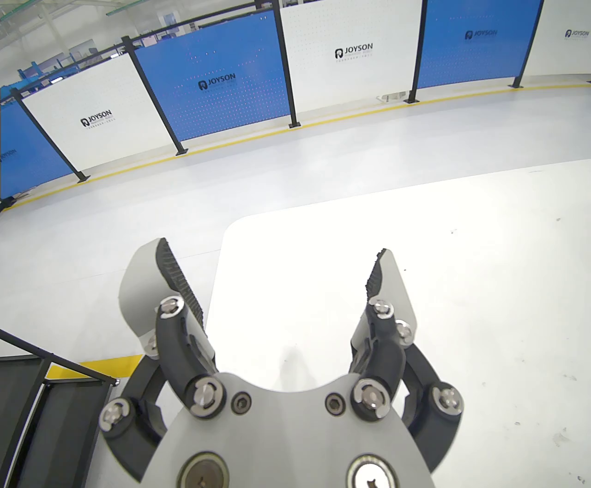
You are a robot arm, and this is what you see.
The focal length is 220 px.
Prompt: What's the camera's distance to the spot at pixel x=346, y=50, in meters? A rough figure will do.
Response: 2.1 m

Prompt: I'd like to know the distance between the spot at pixel x=478, y=187 and the spot at pixel x=56, y=117. (Unit: meters) A rough figure will do.
Response: 3.5 m

Prompt: Can you tell if the spot at pixel x=503, y=60 is closer to the camera than the spot at pixel x=46, y=310? Yes or no?
Response: no

Prompt: Is the spot at pixel x=56, y=117 more distant from the camera than 1.5 m? Yes or no?
Response: yes

Prompt: farther from camera: the spot at pixel x=130, y=117 or the spot at pixel x=478, y=187?
Response: the spot at pixel x=130, y=117

